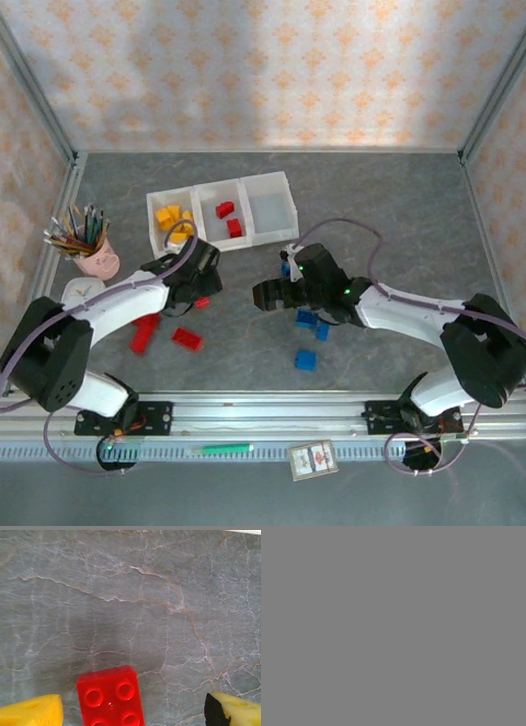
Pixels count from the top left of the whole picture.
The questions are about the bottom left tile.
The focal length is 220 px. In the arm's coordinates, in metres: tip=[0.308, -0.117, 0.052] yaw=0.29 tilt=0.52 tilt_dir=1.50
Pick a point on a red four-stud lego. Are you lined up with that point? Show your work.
Red four-stud lego: pixel (112, 711)
Where the gripper would land: (124, 692)
Gap right in the picture ≈ -0.007 m
Gap up in the picture ≈ -0.009 m
Picture right, in the arm's axes = (cos(yaw), sin(yaw)) = (cos(0.29), sin(0.29)) = (0.958, 0.286)
Picture up, in the arm's axes = (-sin(yaw), cos(yaw)) = (-0.286, 0.958)
Move = gap right × picture right + gap up × picture up = -0.007 × (0.958, 0.286) + (-0.009) × (-0.286, 0.958) = (-0.004, -0.011) m
Target = tip + move = (0.308, -0.117) + (-0.004, -0.011) = (0.304, -0.128) m
Distance to move = √((-0.004)² + (-0.011)²) = 0.012 m
Lined up (within 0.02 m)? 0.012 < 0.02, so yes
